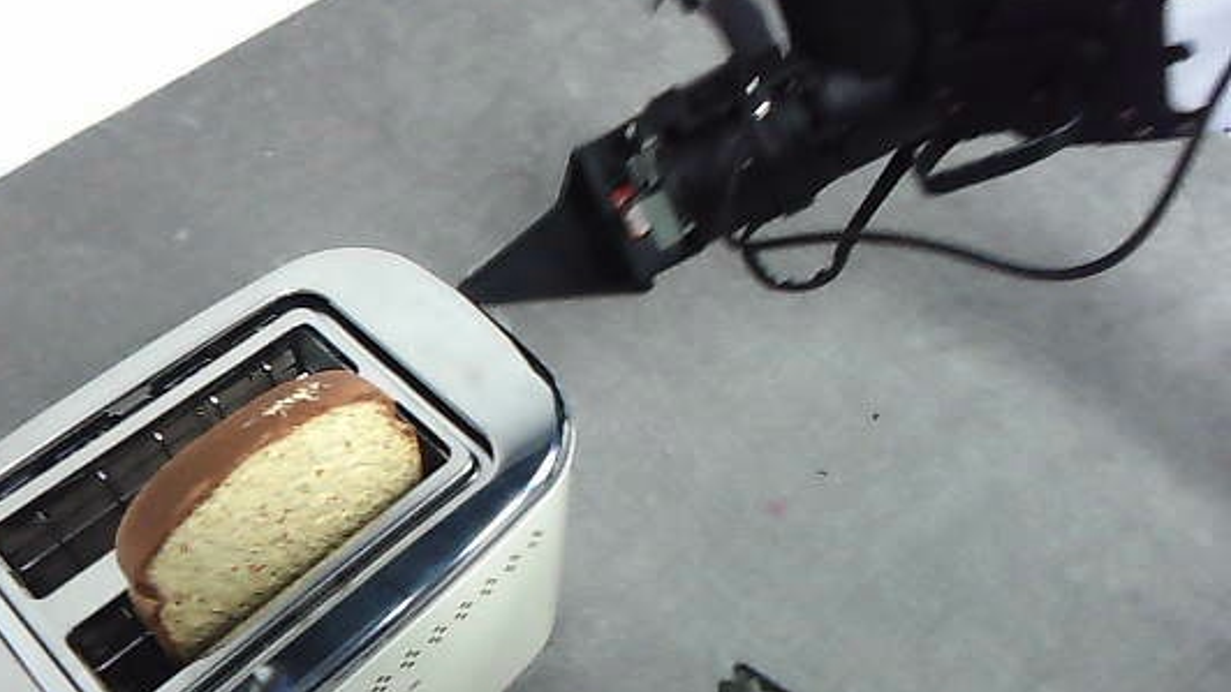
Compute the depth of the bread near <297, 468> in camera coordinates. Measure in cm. 33.8
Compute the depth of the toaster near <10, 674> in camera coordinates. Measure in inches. 13.3
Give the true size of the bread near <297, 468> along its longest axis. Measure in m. 0.103
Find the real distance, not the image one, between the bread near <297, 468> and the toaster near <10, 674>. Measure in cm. 11.3
